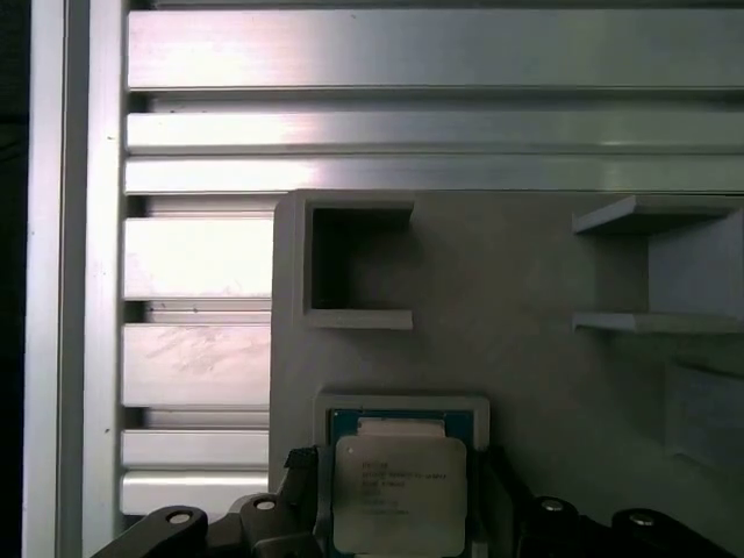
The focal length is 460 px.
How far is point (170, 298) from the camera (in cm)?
17.2
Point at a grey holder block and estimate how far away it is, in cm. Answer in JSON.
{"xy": [337, 223], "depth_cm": 15.1}
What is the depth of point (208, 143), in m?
0.174
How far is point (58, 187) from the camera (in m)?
0.172
